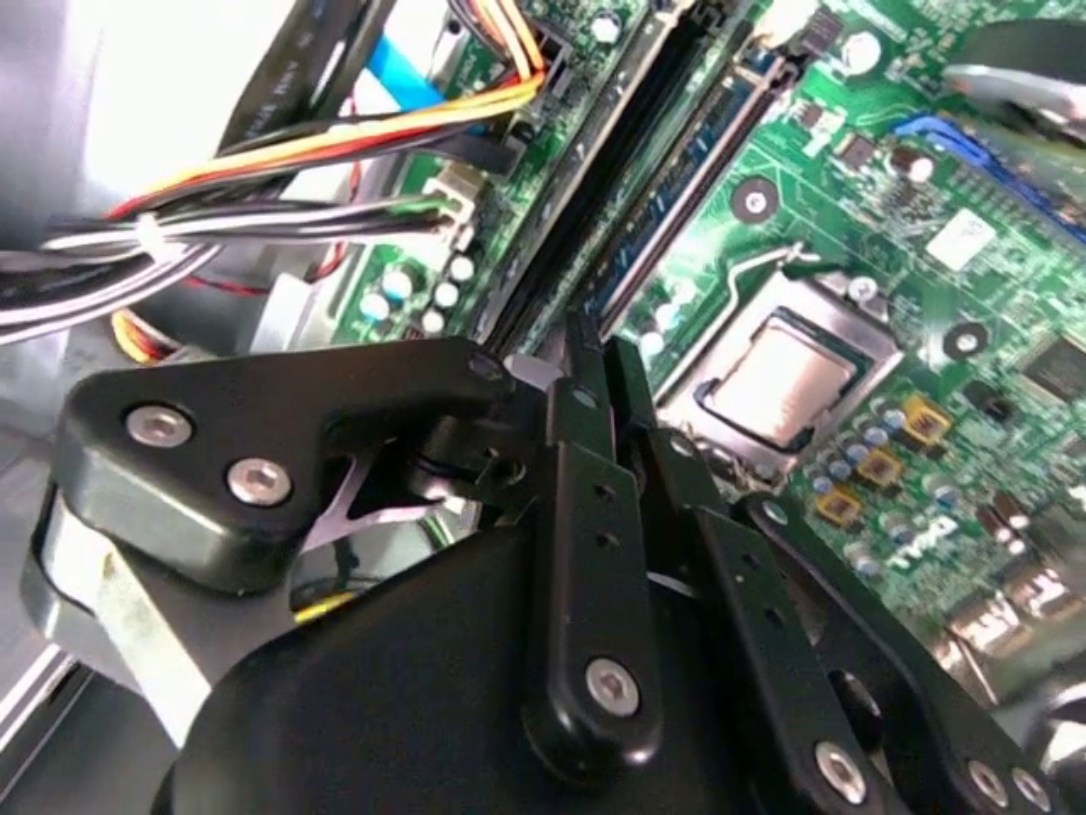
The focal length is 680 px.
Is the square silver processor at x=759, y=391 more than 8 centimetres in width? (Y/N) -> N
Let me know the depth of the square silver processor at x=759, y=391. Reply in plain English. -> The square silver processor at x=759, y=391 appears at a camera distance of 19.4 centimetres.
